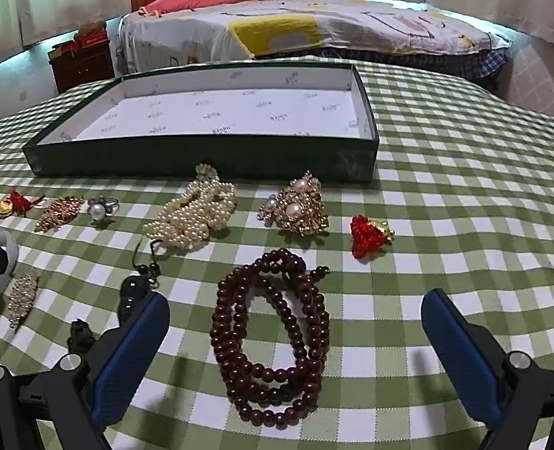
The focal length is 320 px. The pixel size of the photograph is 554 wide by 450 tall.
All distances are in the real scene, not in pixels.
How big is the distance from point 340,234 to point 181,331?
0.333 ft

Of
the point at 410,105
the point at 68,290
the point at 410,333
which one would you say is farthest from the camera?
the point at 410,105

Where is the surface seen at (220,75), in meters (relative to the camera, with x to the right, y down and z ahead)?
(-0.074, -0.191, 0.368)

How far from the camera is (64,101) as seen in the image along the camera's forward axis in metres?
0.461

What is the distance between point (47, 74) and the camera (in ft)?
5.751

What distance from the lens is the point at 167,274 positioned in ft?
0.531

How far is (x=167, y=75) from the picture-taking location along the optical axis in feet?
1.229

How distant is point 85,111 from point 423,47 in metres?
0.964

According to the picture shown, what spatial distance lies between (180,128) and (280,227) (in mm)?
178

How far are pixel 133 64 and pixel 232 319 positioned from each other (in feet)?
6.484

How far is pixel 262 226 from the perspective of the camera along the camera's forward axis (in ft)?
0.614

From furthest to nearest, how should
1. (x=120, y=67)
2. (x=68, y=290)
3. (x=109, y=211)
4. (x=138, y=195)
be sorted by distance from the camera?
(x=120, y=67), (x=138, y=195), (x=109, y=211), (x=68, y=290)

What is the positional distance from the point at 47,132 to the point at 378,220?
13.26 inches

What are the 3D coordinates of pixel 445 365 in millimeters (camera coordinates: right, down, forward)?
(56, 48, 87)

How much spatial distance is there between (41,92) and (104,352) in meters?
2.739

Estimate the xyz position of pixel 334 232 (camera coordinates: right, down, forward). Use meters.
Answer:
(0.033, 0.005, 0.180)

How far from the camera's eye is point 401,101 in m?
0.338

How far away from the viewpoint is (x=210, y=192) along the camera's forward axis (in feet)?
0.668

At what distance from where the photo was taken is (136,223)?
194mm

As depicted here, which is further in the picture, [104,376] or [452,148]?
[452,148]

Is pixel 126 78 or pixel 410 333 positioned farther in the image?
pixel 126 78

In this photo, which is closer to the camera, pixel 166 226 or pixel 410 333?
pixel 410 333

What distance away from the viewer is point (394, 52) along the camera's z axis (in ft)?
2.498
